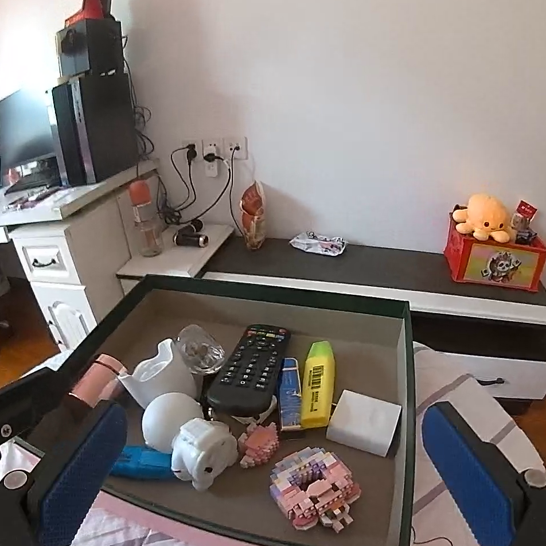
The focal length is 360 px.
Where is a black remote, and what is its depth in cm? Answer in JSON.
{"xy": [242, 389], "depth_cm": 24.7}
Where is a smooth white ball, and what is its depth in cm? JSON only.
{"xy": [168, 412], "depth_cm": 22.6}
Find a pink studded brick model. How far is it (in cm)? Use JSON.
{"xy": [312, 487], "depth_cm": 20.1}
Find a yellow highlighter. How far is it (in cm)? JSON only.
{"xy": [322, 366], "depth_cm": 29.4}
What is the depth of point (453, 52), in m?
0.802
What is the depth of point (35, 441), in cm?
22.2
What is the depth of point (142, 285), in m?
0.371
